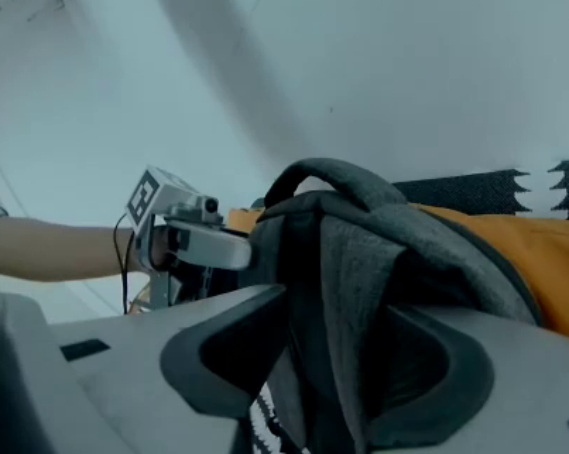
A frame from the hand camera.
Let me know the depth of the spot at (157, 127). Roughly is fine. About 0.90 m.
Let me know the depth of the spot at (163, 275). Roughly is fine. About 0.21 m.
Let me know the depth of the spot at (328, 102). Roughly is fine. About 0.24 m.
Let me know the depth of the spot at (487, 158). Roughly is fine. About 0.15 m.
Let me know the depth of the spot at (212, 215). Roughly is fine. About 0.27 m.
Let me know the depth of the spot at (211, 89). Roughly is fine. About 0.41 m.
